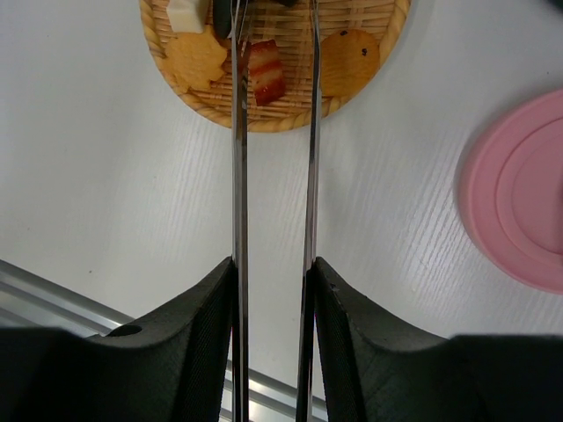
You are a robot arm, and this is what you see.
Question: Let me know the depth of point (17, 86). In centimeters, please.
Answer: 30

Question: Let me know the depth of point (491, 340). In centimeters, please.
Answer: 3

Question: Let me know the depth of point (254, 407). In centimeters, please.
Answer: 30

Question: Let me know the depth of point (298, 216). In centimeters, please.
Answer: 26

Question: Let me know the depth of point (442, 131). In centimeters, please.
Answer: 22

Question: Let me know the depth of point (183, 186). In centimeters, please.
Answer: 28

